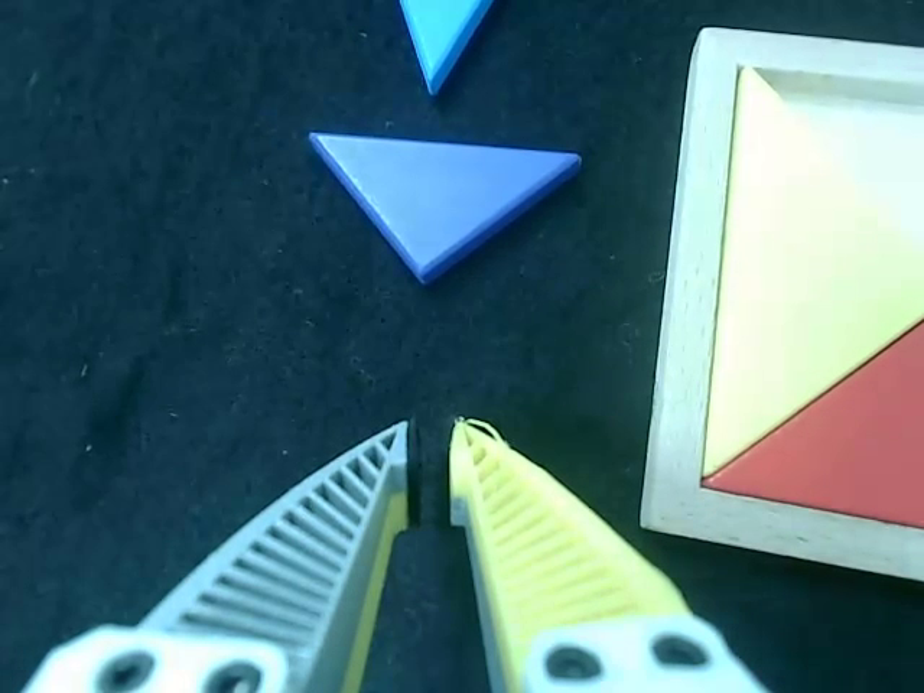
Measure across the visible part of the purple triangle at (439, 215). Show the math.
Real size ≈ 3.2 cm
Edges: (434, 278), (445, 143)
Size in the image = √((445 − 434)² + (278 − 143)²) = 135 px
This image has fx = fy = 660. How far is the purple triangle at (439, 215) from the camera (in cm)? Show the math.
Distance from the camera = focal length × real size ÷ size in the image = 660 × 3.2 ÷ 135 = 15.6 cm
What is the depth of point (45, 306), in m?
0.164
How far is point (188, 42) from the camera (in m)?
0.178
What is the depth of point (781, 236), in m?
0.148
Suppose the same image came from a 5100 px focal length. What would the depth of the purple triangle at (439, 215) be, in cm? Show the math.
Distance from the camera = focal length × real size ÷ size in the image = 5100 × 3.2 ÷ 135 = 120.9 cm
